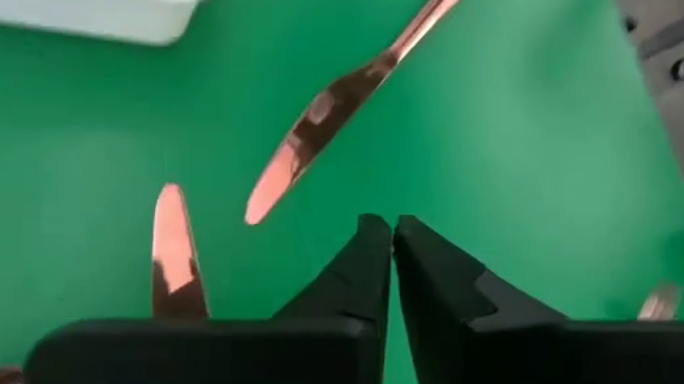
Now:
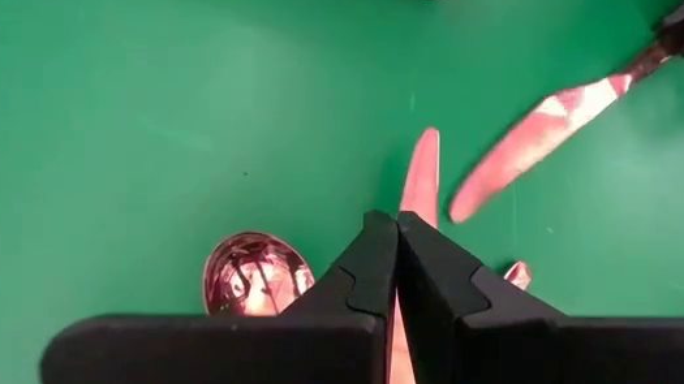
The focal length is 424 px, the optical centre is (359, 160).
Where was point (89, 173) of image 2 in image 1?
out of view
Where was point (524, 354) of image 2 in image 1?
on the gripper
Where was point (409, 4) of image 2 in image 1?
[138, 58]
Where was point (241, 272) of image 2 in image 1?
out of view
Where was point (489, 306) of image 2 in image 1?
on the gripper
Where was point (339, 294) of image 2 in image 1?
on the gripper
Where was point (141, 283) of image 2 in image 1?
out of view
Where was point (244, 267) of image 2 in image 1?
out of view
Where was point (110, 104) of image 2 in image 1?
out of view
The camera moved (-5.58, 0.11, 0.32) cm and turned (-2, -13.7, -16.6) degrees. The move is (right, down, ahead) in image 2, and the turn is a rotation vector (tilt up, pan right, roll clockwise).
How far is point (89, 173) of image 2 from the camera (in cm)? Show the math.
Same point in image 1: out of view, so can't triangulate
Estimated depth ≈ 13.7 cm
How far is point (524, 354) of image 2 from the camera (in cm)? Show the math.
Same point in image 1: it moves with the camera, so can't triangulate
Estimated depth ≈ 4.5 cm
